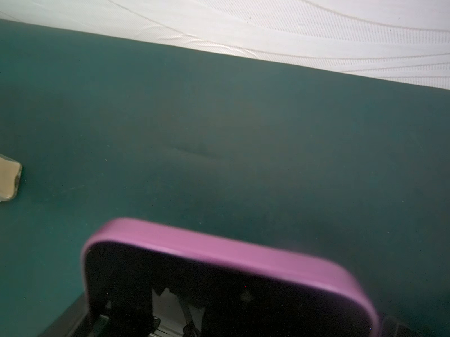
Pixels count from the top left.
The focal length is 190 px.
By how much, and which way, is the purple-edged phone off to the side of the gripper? 2.3 centimetres to the right
